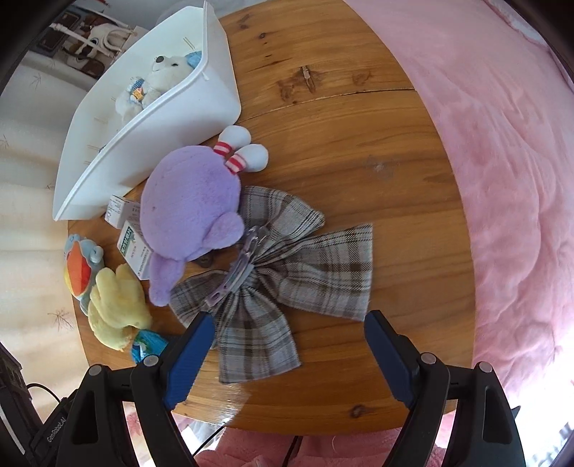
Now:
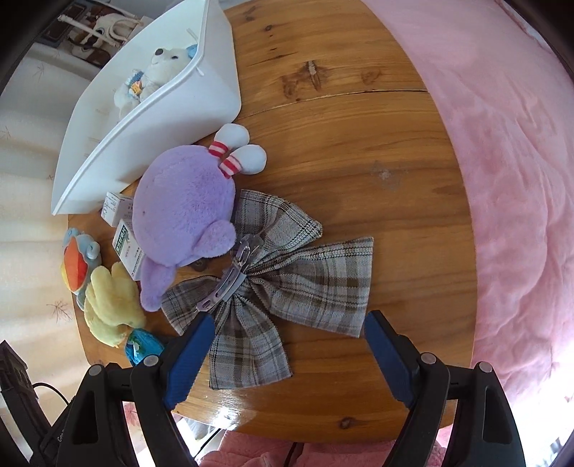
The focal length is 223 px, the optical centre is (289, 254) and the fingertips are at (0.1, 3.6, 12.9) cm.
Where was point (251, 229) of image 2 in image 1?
[256, 223]
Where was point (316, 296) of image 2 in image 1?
[322, 282]
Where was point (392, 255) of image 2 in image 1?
[390, 241]
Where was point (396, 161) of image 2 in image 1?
[389, 154]
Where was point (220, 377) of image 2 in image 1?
[230, 370]
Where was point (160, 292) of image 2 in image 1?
[170, 286]
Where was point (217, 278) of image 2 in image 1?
[224, 271]
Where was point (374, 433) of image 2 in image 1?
[385, 421]
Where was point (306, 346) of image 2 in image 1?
[313, 334]
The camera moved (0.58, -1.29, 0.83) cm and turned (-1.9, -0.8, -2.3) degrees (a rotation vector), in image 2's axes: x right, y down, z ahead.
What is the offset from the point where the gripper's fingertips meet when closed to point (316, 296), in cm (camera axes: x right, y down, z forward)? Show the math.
Same point in image 1: (322, 282)
Lens distortion: small
With the camera's turn undone = (322, 282) rotated by (1.9, 0.8, 2.3) degrees = (324, 276)
Disparity in y = 276 - 296 = -20 px
Pixels from centre = 276 - 254 = 22 px
Depth = (focal length * move down - pixels from centre * move ahead) / disparity = (223 * (-1.29) - 22 * 0.83) / (-20) = (-287.67 - 18.26) / (-20) = -305.93 / (-20) = 15.3 cm
Right of the camera = (x - centre x) * depth / focal length = (316 - 289) * 15.3 / 223 = 1.9 cm
Down from the camera = (y - centre y) * depth / focal length = (296 - 254) * 15.3 / 223 = 2.9 cm
Offset = (right, down, depth) - fingertips = (1.9, 2.9, 15.3) - (0.1, 3.6, 12.9) = (1.8, -0.7, 2.4) cm
Is that point where the fingertips would close? no
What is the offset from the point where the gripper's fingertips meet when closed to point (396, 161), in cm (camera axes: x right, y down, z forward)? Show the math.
Same point in image 1: (389, 154)
Lens distortion: too large to triangulate
Depth by eye: about 14.6 cm
Right of the camera: about 8.2 cm
Down from the camera: about -7.1 cm
Offset = (right, down, depth) - fingertips = (8.2, -7.1, 14.6) - (0.1, 3.6, 12.9) = (8.1, -10.7, 1.7) cm
Is that point where the fingertips would close? no
